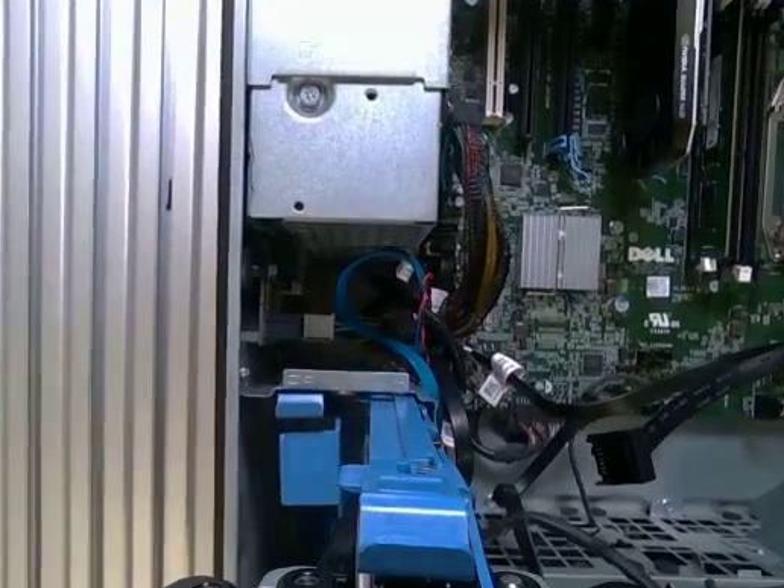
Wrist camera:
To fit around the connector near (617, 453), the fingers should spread 1.4 cm.
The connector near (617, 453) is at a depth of 15.6 cm.
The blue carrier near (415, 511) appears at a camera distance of 11.3 cm.
